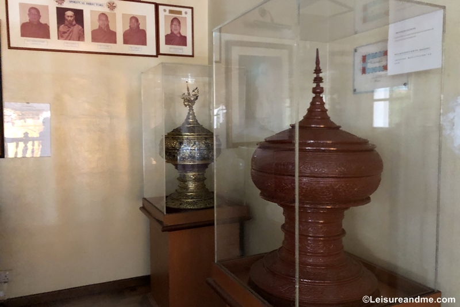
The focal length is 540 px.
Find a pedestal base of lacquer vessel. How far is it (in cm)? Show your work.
Position in the image: (312, 283)
Opposite edges: (249, 280), (378, 289)
Size in the image = sqrt((378 - 249)^2 + (289 - 280)^2) = 129 px
True size: about 49.4 cm
Depth = focal length * true size / size in the image = 540 * 49.4 / 129 = 206.8 cm
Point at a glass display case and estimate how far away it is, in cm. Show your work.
Position in the image: (178, 137)
Opposite edges: (176, 64), (179, 209)
Size in the image = sqrt((179 - 176)^2 + (209 - 64)^2) = 145 px
True size: about 82.8 cm
Depth = focal length * true size / size in the image = 540 * 82.8 / 145 = 308.4 cm
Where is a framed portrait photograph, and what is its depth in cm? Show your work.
Position in the image: (175, 30)
Opposite edges: (173, 5), (178, 56)
Size in the image = sqrt((178 - 173)^2 + (56 - 5)^2) = 51 px
True size: about 32.2 cm
Depth = focal length * true size / size in the image = 540 * 32.2 / 51 = 340.9 cm
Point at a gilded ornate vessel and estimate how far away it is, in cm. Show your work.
Position in the image: (190, 158)
Opposite edges: (187, 82), (191, 208)
Size in the image = sqrt((191 - 187)^2 + (208 - 82)^2) = 126 px
True size: about 69.3 cm
Depth = focal length * true size / size in the image = 540 * 69.3 / 126 = 297.0 cm
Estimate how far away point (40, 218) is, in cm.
320.0
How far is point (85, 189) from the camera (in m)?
3.289
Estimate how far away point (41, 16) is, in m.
3.124
